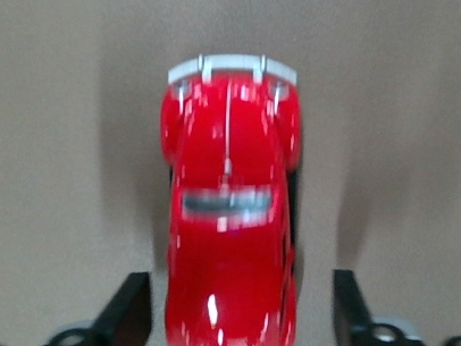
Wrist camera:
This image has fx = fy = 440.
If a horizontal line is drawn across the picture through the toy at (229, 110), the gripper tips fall below it.
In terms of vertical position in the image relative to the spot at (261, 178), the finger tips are further down.
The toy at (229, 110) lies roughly 7.4 cm from the fingertips.
